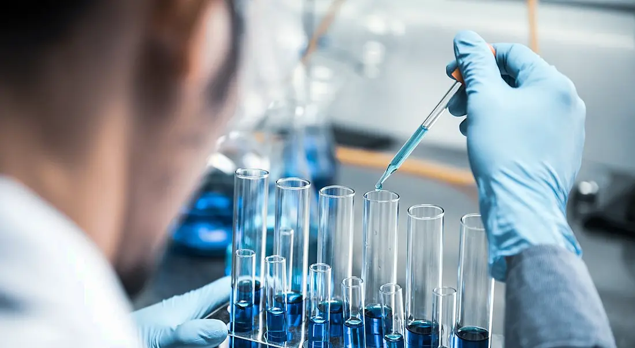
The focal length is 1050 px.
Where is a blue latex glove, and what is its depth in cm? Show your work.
Position in the image: (519, 144)
Edge pixels: (501, 44), (534, 245)
Size in pixels = √((534 - 501)² + (245 - 44)²) = 204 px
Actual size ≈ 15.4 cm
Distance from the camera = focal length · actual size / size in pixels = 1050 · 15.4 / 204 = 79.3 cm
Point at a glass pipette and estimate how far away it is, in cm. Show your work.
Position in the image: (423, 128)
Edge pixels: (376, 189), (490, 45)
Size in pixels = √((490 - 376)² + (189 - 45)²) = 184 px
Actual size ≈ 15.0 cm
Distance from the camera = focal length · actual size / size in pixels = 1050 · 15.0 / 184 = 85.6 cm
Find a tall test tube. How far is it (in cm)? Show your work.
Position in the image: (336, 244)
Edge pixels: (335, 185), (340, 340)
Size in pixels = √((340 - 335)² + (340 - 185)²) = 155 px
Actual size ≈ 12.4 cm
Distance from the camera = focal length · actual size / size in pixels = 1050 · 12.4 / 155 = 84.0 cm
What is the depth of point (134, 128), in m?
0.665
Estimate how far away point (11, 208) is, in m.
0.633
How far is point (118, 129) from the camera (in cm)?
65.3
